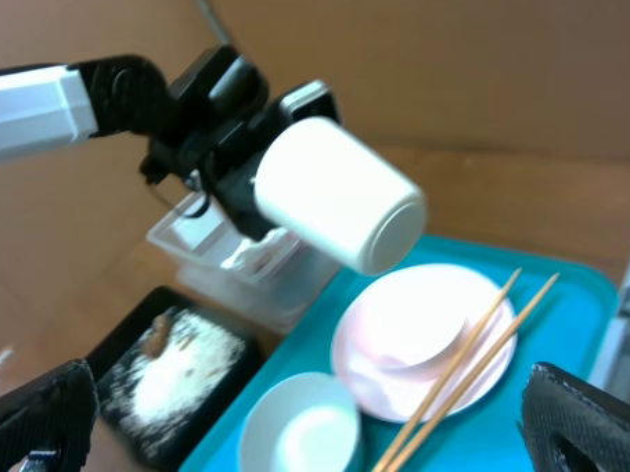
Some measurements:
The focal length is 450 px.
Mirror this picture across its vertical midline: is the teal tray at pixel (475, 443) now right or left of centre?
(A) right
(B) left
B
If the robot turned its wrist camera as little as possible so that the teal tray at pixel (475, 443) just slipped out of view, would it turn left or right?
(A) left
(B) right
A
